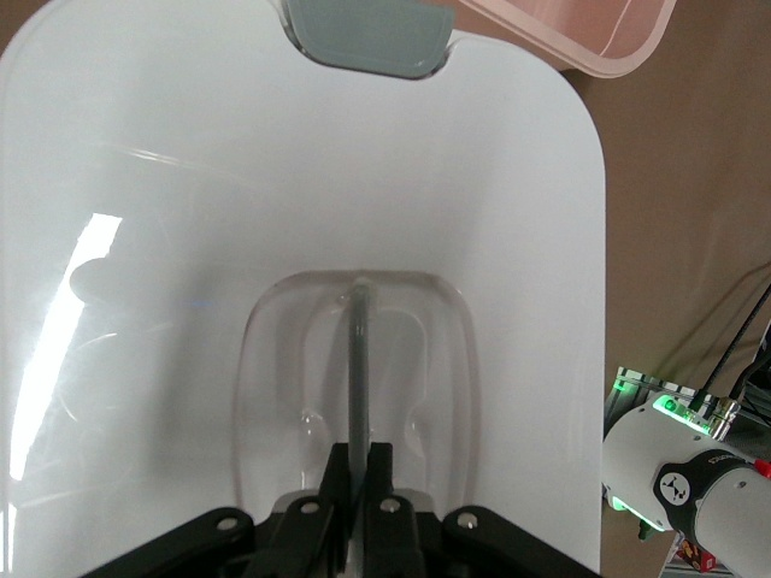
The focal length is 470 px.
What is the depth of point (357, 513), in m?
0.133
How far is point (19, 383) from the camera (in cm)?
15.1
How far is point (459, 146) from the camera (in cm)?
19.6
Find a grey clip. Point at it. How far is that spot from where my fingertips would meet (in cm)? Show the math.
Where the fingertips would meet: pixel (359, 470), depth ≈ 16.4 cm
Grey clip: pixel (381, 36), depth ≈ 17.7 cm
Forward = object depth - fingertip depth = 17.7 - 16.4 = 1.3 cm
Right of the fingertips ≈ 0.7 cm
Down from the fingertips ≈ -16.1 cm
Straight-line distance = sqrt(forward^2 + right^2 + down^2) = sqrt(1.3^2 + 0.7^2 + (-16.1)^2) = 16.2 cm
